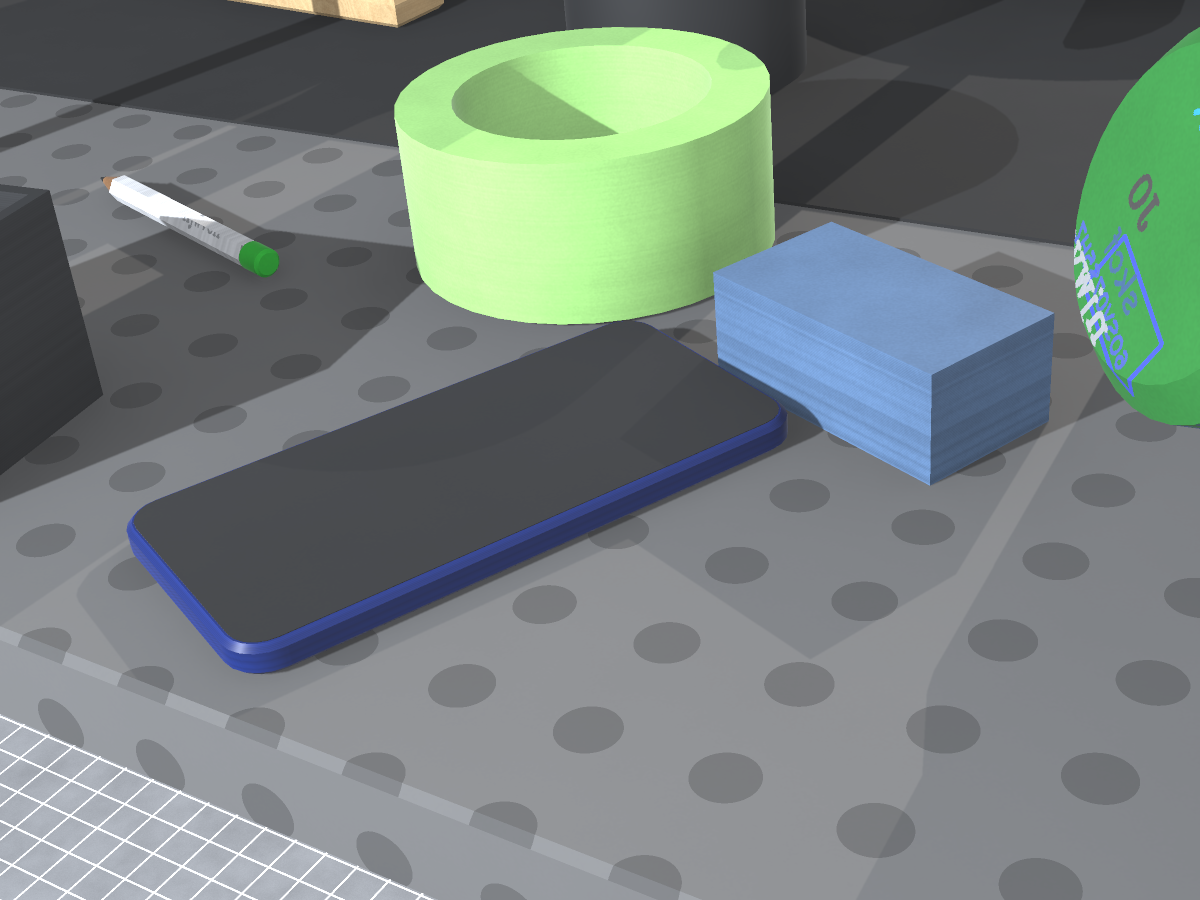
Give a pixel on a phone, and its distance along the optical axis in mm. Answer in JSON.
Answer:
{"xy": [445, 491], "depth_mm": 420}

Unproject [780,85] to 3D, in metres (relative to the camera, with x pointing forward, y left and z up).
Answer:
(0.643, -0.065, 0.130)

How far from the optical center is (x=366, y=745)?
0.358m

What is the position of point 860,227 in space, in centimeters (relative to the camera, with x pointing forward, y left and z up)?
(54.3, -7.9, 6.7)

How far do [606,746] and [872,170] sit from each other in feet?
0.923

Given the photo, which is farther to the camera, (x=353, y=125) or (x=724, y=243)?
(x=353, y=125)

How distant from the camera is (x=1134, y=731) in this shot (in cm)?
34.2

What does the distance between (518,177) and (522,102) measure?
8.5 cm

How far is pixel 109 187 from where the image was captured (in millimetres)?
605

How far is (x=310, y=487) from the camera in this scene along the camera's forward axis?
42.7 centimetres

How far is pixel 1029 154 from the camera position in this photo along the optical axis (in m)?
0.576

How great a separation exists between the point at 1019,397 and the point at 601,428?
0.329ft

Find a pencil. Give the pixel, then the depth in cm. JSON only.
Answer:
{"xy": [194, 225], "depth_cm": 56.7}

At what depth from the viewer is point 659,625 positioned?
1.257ft

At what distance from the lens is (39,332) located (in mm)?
465

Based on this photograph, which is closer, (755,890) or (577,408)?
(755,890)

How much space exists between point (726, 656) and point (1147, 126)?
13.6 cm

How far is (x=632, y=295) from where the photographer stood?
0.498m

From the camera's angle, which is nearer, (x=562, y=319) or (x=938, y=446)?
(x=938, y=446)
